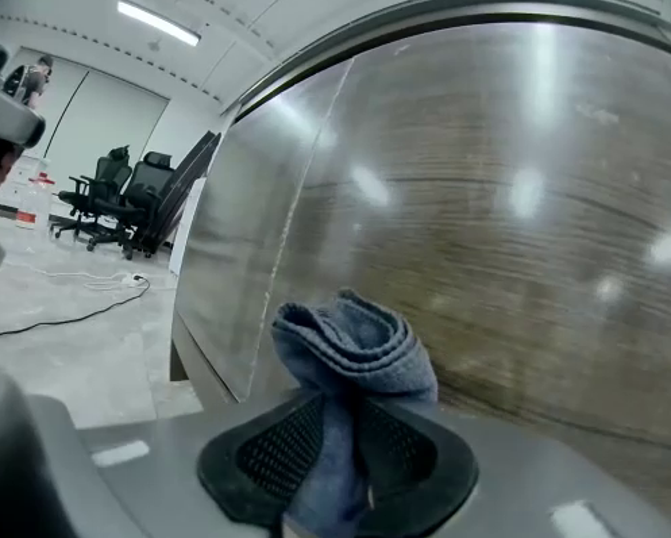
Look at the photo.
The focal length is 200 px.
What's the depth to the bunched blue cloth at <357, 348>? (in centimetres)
9

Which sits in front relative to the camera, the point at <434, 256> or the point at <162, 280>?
point at <434, 256>

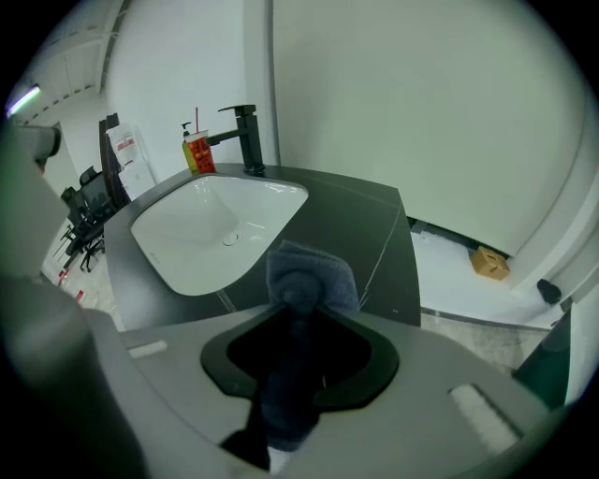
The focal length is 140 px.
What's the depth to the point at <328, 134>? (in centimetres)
47

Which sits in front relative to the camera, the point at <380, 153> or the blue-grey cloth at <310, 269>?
blue-grey cloth at <310, 269>

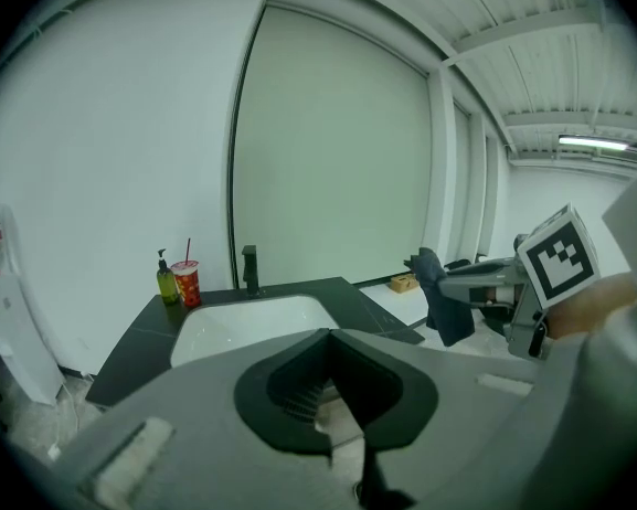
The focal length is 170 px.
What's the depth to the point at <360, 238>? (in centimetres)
106

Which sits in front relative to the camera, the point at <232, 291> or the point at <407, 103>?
point at <232, 291>

